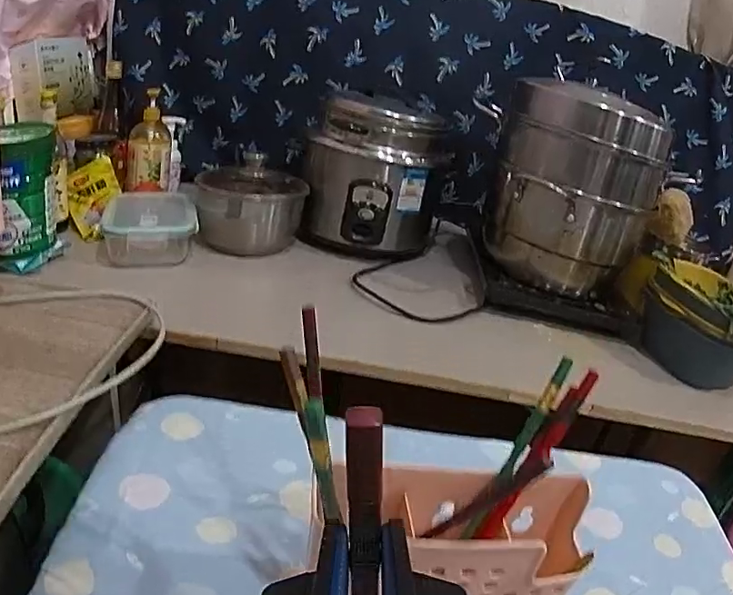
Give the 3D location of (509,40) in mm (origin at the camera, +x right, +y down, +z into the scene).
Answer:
(282, -528, 1021)

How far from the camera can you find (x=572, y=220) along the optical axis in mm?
789

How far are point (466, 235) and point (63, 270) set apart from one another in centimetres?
81.1

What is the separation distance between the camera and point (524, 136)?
81.0cm

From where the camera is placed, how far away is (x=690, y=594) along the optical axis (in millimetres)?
423

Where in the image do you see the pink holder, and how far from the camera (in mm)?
(529, 527), 368 mm

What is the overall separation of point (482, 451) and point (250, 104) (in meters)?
0.886

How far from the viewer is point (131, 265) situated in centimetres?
78.4

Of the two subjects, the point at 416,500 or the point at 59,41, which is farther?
the point at 59,41

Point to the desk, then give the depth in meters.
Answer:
(180,527), 0.428 meters

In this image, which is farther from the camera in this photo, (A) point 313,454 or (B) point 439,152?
(B) point 439,152

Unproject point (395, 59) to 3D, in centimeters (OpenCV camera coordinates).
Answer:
(5.7, -48.4, 105.9)

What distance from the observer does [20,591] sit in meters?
0.519

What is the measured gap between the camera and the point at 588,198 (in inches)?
30.17

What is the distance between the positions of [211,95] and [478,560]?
3.637ft

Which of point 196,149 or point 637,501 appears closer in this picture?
point 637,501

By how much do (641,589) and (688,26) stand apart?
1248mm

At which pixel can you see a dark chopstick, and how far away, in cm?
[362, 472], 10.8 cm

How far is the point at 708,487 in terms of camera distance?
0.877 meters

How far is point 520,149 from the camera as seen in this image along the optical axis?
818 millimetres
